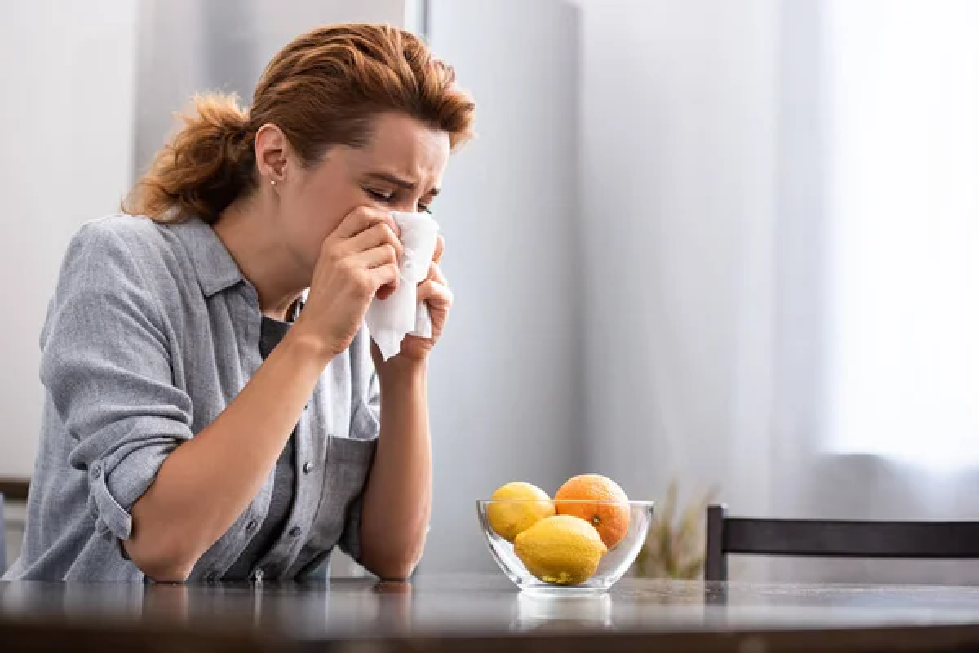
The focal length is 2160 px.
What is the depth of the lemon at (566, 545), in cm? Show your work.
Opposite edges: (513, 548), (607, 549)
True span: about 9.1 cm
Span in the image = sqrt((607 - 513)^2 + (549 - 548)^2) = 94 px
Depth = focal length * true span / span in the image = 2160 * 9.1 / 94 = 209.1 cm
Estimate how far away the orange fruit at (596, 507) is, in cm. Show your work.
Opposite edges: (559, 487), (626, 534)
True span: about 8.2 cm
Span in the image = sqrt((626 - 559)^2 + (534 - 487)^2) = 82 px
Depth = focal length * true span / span in the image = 2160 * 8.2 / 82 = 216.0 cm
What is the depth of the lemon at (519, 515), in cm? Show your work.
Opposite edges: (489, 525), (543, 490)
True span: about 6.4 cm
Span in the image = sqrt((543 - 489)^2 + (525 - 490)^2) = 64 px
Depth = focal length * true span / span in the image = 2160 * 6.4 / 64 = 216.0 cm
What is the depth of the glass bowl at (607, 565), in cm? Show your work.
Opposite edges: (478, 519), (652, 519)
True span: about 17.5 cm
Span in the image = 652 - 478 = 174 px
Depth = focal length * true span / span in the image = 2160 * 17.5 / 174 = 217.2 cm
